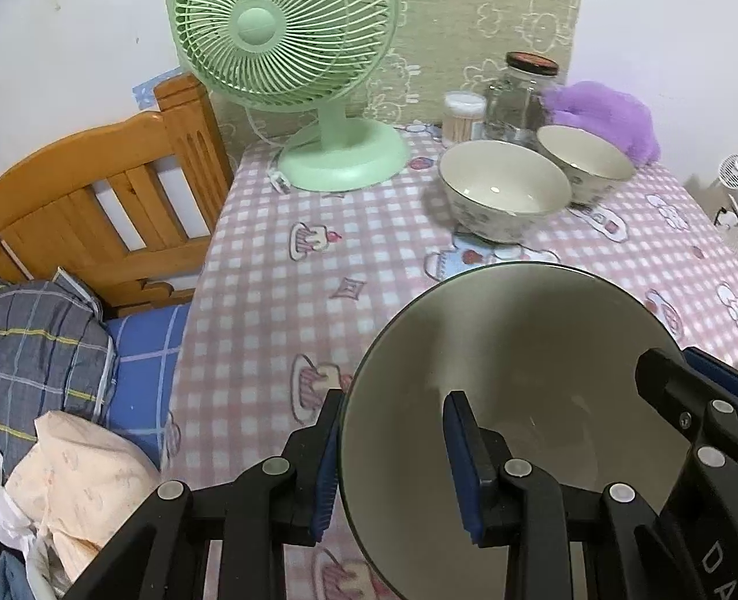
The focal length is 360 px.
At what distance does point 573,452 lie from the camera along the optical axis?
5.11 inches

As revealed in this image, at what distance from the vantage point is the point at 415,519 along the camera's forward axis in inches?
4.05

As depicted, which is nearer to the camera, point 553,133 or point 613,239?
point 613,239

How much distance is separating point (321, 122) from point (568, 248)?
0.320m

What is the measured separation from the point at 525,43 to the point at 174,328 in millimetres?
814

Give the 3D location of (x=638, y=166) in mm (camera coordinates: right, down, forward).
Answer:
(433, -223, 425)

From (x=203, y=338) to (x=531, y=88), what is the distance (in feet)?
1.532

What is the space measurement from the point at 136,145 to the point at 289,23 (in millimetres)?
392

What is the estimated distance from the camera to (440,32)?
388 mm

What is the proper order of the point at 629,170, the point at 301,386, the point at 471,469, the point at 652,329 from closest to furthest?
the point at 471,469 < the point at 652,329 < the point at 301,386 < the point at 629,170

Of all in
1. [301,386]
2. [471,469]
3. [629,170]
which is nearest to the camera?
[471,469]

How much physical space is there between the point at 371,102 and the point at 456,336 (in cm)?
47.0

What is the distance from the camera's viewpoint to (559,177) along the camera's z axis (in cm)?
29.3

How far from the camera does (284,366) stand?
0.877ft

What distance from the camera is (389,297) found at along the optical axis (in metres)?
0.301

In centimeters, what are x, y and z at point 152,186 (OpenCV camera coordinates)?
(-38.3, -19.8, 51.7)

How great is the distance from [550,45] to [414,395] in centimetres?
56.1

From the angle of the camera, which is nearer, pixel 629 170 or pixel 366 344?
pixel 366 344

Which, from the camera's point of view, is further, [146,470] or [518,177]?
[146,470]

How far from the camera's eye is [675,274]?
11.66 inches

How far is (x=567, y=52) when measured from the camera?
1.279 ft

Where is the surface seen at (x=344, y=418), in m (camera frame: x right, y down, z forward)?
(-0.008, 0.034, 0.100)

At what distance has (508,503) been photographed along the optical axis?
2.61 inches
